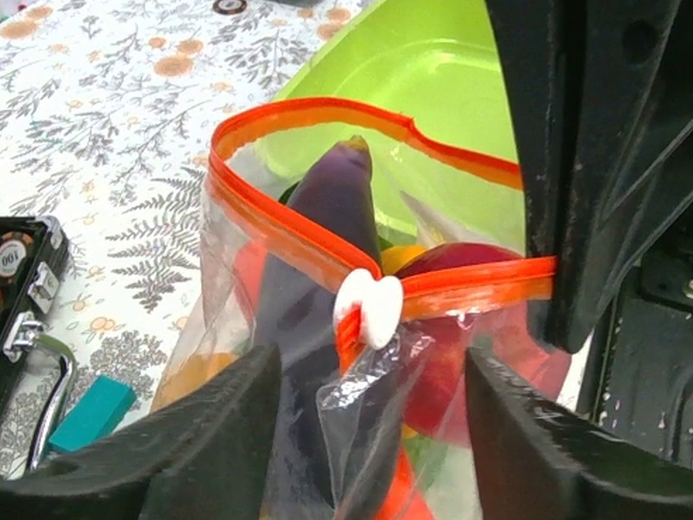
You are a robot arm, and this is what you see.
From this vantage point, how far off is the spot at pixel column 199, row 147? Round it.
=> About 56 cm from the camera.
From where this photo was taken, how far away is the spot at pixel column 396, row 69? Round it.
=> I'd estimate 61 cm.
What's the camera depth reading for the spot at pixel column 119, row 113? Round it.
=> It's roughly 60 cm from the lens.
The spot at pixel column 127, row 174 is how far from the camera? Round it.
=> The camera is 54 cm from the spot at pixel column 127, row 174.
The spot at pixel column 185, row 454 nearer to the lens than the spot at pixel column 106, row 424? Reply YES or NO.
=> YES
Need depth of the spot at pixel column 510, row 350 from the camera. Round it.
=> It's roughly 16 cm from the lens.
